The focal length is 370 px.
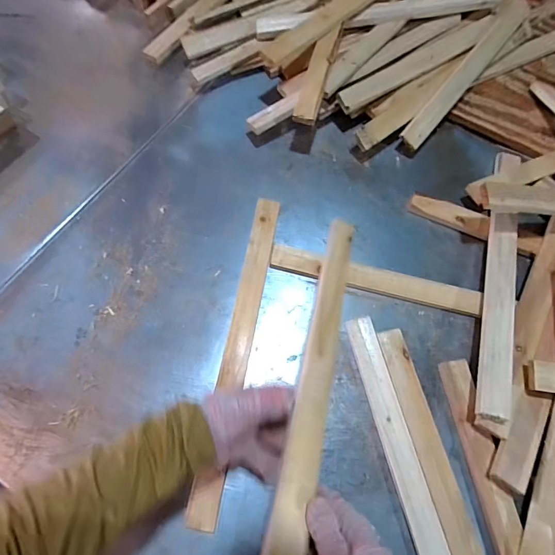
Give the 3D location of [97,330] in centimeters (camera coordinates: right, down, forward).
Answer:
(-27.5, 8.1, 56.9)

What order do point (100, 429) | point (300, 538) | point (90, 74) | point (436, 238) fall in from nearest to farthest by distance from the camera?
point (300, 538)
point (100, 429)
point (436, 238)
point (90, 74)

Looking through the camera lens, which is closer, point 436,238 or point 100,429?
point 100,429

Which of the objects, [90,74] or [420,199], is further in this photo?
[90,74]

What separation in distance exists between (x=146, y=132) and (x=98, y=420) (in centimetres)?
51.1

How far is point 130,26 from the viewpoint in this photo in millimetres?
832

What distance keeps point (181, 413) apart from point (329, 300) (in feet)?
0.831

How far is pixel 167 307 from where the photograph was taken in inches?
23.32

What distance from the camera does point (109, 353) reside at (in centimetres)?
55.9

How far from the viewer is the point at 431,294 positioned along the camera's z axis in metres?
0.609

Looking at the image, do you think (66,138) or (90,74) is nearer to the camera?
(66,138)

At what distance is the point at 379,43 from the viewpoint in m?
0.726

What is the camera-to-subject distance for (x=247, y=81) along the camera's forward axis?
75.8cm

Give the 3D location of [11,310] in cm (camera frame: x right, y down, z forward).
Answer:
(-41.1, 5.1, 57.6)

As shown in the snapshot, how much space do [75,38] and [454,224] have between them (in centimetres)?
88.6

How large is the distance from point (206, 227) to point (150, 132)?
9.21 inches

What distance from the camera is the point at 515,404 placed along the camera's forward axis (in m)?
0.506

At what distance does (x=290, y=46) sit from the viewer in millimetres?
670

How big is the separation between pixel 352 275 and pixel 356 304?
46 millimetres

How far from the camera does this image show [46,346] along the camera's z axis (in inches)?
22.00

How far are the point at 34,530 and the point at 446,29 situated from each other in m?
0.976

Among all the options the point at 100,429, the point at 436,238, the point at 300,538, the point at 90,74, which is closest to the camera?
the point at 300,538

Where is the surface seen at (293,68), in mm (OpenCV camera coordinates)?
(33, -423, 754)
